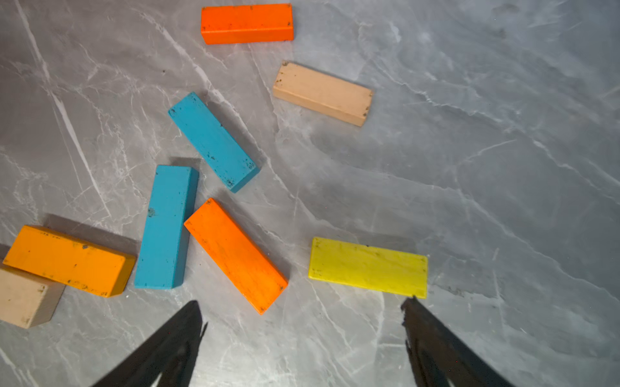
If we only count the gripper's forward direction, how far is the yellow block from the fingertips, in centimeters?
6.1 centimetres
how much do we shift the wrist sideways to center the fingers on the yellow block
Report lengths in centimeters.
Right 4.8 centimetres
